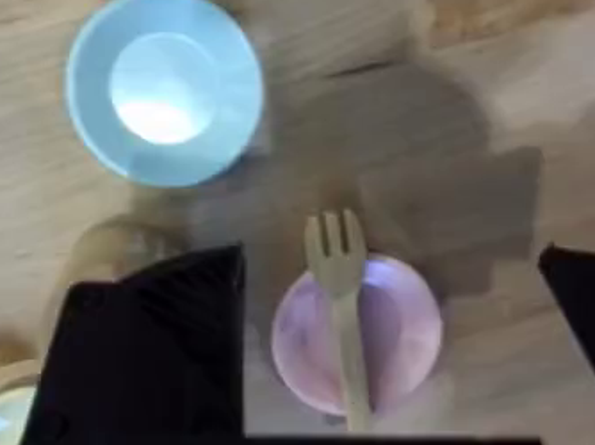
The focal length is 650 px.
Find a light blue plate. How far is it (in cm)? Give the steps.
Location: (161, 70)
Edges: (66, 88), (262, 88)
Apparent span = 262 - 66 = 196 px
Real span: about 7.8 cm
Distance = focal length * real span / apparent span = 650 * 7.8 / 196 = 25.9 cm
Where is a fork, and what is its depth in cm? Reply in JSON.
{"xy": [335, 242], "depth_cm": 28.3}
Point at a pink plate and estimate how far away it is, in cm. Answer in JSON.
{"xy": [399, 308], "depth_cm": 29.8}
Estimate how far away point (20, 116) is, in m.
0.269
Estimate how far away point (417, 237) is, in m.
0.300
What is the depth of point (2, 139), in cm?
27.1
